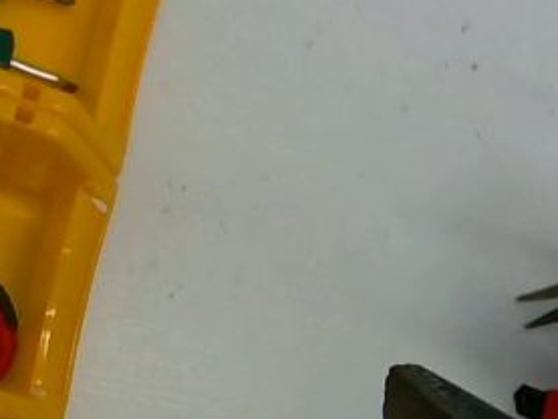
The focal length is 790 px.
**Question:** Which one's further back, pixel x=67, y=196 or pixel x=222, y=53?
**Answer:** pixel x=222, y=53

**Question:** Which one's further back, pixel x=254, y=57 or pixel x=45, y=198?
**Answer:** pixel x=254, y=57

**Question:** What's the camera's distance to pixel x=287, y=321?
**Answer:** 0.431 m

